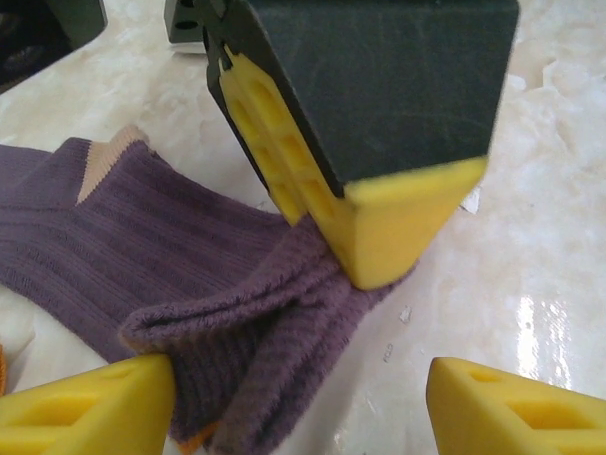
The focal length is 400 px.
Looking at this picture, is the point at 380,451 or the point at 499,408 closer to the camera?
the point at 499,408

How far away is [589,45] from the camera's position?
23.4cm

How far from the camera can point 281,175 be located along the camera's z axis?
106mm

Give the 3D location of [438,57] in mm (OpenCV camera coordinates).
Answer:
(25, -32, 74)

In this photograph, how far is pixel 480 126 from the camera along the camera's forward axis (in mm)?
79

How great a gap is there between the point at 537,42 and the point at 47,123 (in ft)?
0.985

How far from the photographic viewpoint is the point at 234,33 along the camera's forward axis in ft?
0.240

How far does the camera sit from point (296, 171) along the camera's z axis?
0.290 ft

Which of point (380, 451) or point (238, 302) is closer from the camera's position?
point (238, 302)

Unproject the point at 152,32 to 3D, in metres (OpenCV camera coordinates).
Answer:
(-0.108, -0.140, 0.281)

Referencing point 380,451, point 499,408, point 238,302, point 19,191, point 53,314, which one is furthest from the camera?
point 19,191

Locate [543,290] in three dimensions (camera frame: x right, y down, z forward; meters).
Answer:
(0.093, 0.024, 0.152)

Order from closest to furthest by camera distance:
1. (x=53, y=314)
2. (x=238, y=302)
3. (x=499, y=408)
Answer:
(x=499, y=408)
(x=238, y=302)
(x=53, y=314)

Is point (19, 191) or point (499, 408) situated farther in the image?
point (19, 191)

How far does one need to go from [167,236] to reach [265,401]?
0.104 m

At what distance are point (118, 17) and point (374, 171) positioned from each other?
31.1 cm

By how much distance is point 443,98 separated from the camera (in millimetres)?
75

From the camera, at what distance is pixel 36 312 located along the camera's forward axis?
0.534ft

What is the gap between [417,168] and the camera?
76mm

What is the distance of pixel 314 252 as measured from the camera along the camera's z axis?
9.6 cm

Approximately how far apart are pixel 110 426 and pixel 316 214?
5.7 centimetres

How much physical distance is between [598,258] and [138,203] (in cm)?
20.0

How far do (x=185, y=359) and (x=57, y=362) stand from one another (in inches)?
3.52
